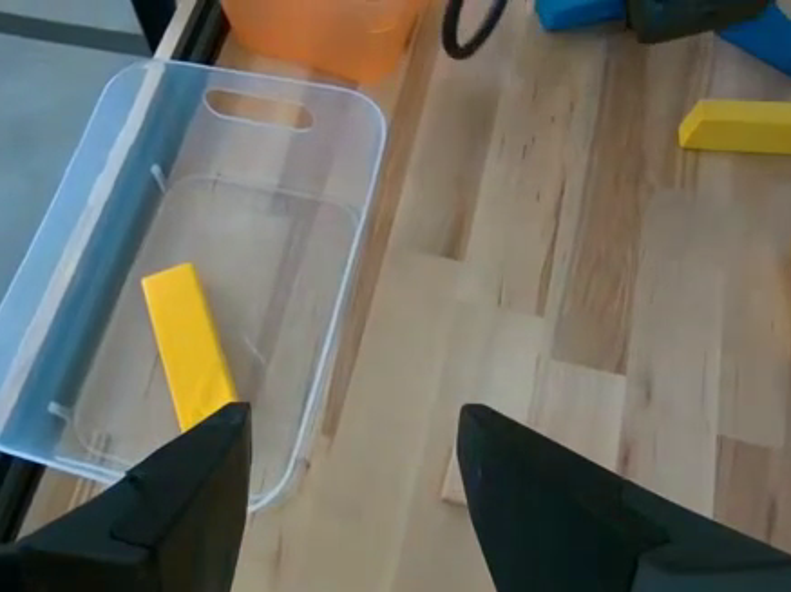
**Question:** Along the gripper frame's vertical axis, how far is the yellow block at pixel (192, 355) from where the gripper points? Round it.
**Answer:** 6 centimeters down

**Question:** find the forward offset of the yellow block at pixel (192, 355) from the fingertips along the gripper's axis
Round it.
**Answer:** about 18 centimeters

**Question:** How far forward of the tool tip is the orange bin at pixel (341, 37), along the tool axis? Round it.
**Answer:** about 29 centimeters

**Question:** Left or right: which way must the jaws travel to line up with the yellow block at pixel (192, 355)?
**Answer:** left

